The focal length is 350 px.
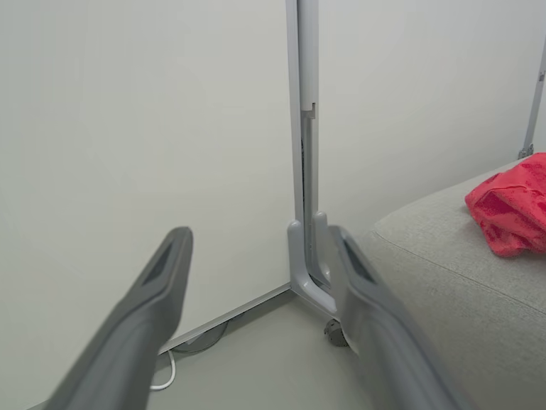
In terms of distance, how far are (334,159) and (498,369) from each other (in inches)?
21.56

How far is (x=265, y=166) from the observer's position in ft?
2.376

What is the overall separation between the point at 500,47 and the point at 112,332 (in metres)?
1.379

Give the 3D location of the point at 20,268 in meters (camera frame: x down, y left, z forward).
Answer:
(0.097, 0.387, 0.516)

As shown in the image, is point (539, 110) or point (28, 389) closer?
point (28, 389)

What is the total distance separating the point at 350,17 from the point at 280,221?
0.459 meters

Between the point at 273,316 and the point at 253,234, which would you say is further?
the point at 273,316

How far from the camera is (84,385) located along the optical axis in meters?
0.060

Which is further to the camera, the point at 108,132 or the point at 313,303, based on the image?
the point at 313,303

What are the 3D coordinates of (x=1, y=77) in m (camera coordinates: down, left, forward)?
(-0.169, 0.357, 0.441)

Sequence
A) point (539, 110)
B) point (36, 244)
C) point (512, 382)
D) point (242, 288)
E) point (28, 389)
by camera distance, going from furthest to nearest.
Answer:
point (539, 110) → point (242, 288) → point (28, 389) → point (36, 244) → point (512, 382)

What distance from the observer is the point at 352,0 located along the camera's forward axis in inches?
28.46

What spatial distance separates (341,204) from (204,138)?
16.25 inches

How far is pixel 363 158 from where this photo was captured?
88.4 cm

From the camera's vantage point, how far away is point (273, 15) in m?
0.638

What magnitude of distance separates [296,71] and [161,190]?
358 mm

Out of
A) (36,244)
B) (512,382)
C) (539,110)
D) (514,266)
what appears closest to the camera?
(512,382)

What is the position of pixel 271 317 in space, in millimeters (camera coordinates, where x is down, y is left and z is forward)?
(285, 3, 868)

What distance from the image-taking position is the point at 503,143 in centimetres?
130.4

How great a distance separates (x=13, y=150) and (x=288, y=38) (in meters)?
0.504

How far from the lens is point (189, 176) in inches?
24.88

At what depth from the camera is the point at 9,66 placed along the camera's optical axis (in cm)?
44.3

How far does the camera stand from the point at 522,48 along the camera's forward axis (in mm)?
1174
